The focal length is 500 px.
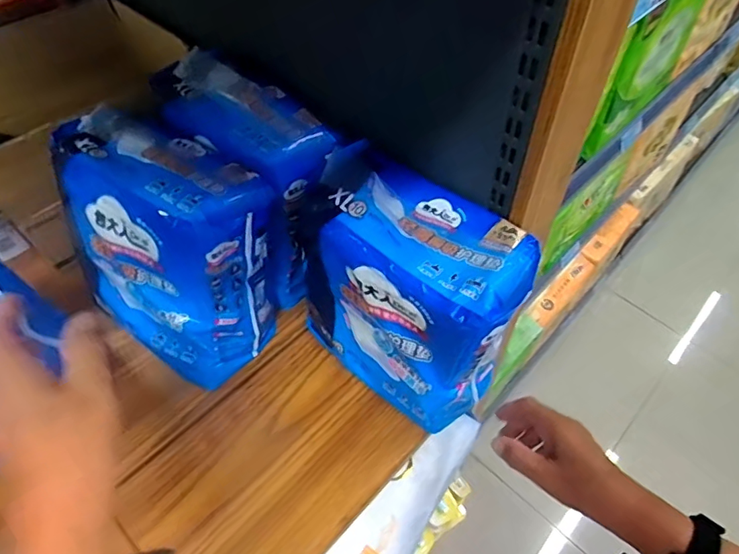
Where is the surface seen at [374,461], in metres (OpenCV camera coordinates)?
(0.007, 0.202, 0.550)

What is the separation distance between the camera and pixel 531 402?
50.9 cm

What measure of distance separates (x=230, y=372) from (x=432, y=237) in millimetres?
302

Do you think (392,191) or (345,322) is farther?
(345,322)

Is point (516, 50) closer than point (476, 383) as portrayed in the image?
Yes

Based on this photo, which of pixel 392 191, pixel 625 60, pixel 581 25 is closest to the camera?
pixel 581 25

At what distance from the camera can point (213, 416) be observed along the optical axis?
577 millimetres

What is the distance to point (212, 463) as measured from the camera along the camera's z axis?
0.552 m

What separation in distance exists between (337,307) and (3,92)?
551mm

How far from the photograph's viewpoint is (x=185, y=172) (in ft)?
1.619

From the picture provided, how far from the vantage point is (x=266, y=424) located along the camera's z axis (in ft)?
1.882

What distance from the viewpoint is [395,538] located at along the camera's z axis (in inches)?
23.51

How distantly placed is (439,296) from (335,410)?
0.831ft

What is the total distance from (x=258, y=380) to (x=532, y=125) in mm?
421

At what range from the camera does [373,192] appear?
453 millimetres

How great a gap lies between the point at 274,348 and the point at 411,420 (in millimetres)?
194

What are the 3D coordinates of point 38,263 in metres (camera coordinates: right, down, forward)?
(-0.462, -0.018, 0.745)

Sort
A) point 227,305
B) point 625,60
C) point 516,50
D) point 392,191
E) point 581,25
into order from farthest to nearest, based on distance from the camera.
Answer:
point 625,60 → point 227,305 → point 392,191 → point 516,50 → point 581,25

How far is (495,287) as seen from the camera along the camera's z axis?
39.2 centimetres

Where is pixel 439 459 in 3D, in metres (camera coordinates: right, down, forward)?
(0.094, 0.243, 0.661)

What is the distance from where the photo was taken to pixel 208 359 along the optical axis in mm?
568

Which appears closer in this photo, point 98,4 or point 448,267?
point 448,267

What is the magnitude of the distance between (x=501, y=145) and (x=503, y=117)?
0.026 meters
